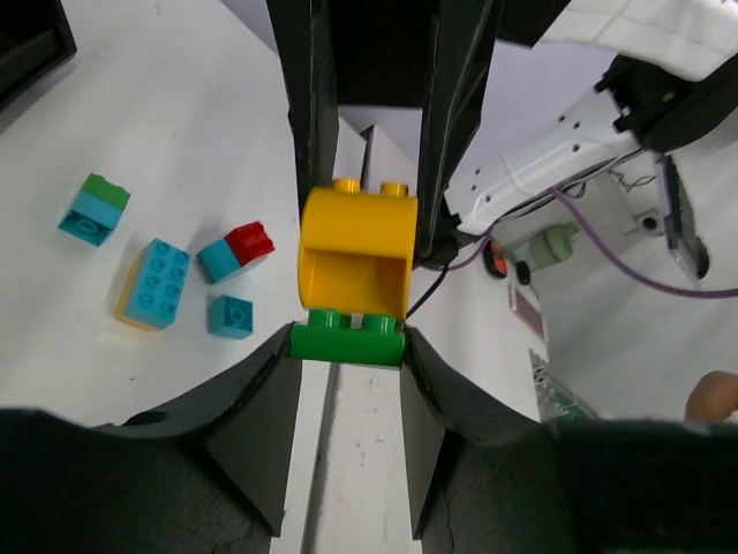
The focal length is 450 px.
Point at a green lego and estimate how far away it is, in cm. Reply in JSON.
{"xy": [329, 339], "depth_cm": 12.4}
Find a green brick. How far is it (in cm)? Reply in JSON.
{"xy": [96, 185], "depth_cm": 34.1}
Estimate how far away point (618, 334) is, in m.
1.290
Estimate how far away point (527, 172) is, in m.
0.471
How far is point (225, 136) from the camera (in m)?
0.514
